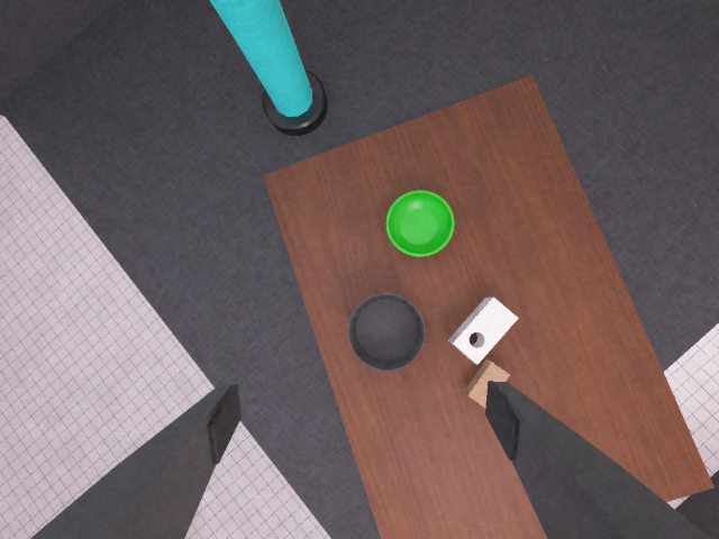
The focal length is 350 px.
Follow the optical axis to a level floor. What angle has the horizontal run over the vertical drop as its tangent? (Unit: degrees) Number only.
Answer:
7
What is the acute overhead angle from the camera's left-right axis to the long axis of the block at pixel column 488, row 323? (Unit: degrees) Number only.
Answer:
48
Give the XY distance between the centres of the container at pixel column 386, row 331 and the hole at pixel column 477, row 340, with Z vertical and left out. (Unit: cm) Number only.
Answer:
10.9
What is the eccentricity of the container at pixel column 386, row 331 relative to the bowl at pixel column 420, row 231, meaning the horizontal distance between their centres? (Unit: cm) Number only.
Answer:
14.4
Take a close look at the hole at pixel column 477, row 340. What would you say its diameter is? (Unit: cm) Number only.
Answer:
1.9
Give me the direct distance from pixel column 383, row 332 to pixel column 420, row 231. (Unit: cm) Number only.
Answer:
14.4
